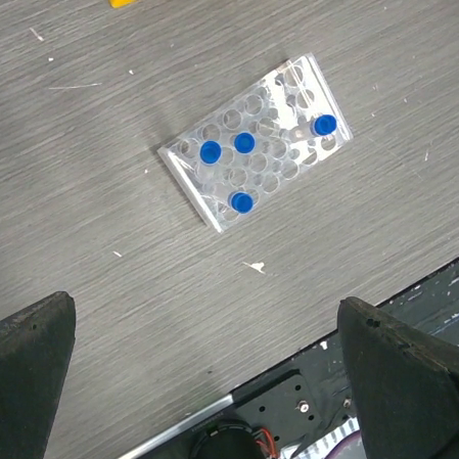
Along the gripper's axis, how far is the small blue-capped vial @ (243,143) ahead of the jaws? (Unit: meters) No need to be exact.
0.14 m
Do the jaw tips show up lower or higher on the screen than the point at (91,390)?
higher
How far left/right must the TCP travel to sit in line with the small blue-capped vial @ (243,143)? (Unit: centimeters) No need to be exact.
2 cm right
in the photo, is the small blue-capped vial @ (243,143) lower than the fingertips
no
